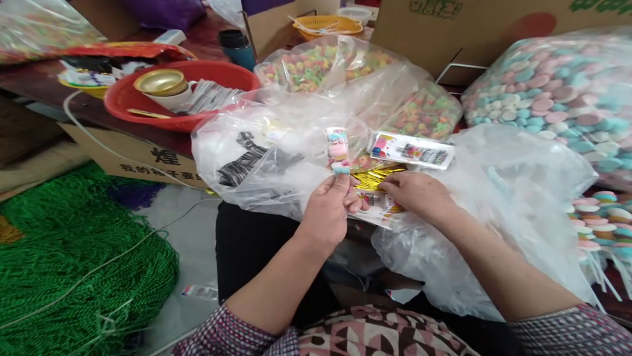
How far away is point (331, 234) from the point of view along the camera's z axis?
22.5 cm

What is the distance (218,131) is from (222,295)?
32.1cm

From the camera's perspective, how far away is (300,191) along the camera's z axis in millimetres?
296

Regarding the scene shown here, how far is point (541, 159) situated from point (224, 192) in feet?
1.499

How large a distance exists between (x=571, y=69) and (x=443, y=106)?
0.186 metres

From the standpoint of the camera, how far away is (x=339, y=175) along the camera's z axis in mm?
250

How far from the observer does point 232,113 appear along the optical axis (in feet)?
1.102

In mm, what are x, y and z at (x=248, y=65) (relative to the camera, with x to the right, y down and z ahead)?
(-185, -414, 520)

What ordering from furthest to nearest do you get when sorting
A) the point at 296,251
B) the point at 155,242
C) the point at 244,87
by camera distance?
the point at 155,242 → the point at 244,87 → the point at 296,251

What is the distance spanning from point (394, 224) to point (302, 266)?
17.1 centimetres

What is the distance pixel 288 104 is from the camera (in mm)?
359

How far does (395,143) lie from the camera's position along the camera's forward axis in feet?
1.084

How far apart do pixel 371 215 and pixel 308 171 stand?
0.487 feet

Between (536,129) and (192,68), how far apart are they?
0.776 metres

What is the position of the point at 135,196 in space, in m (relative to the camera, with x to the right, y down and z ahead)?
(-0.935, 0.127, 1.055)

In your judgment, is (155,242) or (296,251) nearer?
(296,251)

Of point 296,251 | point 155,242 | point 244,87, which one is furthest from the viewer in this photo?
point 155,242

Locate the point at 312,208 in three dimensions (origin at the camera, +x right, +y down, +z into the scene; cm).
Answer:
(-0.3, 4.9, 23.0)

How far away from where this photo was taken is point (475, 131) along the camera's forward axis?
1.014 ft

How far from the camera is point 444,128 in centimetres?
37.4

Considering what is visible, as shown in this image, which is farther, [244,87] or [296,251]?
[244,87]

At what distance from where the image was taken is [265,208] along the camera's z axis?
0.900 ft
